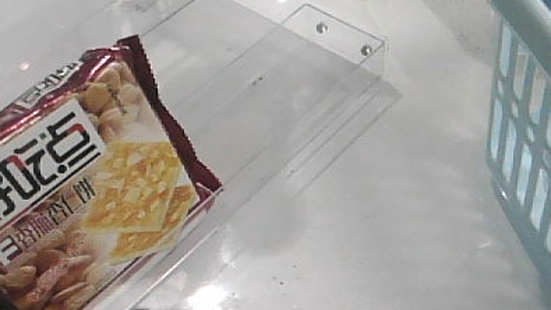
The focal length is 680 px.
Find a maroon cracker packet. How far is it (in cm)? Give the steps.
Pixel: (82, 180)
Edge pixels: (4, 109), (122, 274)
Apparent size = √((122 − 4)² + (274 − 109)²) = 203 px
Physical size ≈ 11.1 cm
Depth = focal length × physical size / apparent size = 680 × 11.1 / 203 = 37.2 cm
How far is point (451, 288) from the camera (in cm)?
41.7
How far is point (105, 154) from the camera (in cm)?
36.8
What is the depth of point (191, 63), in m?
0.546
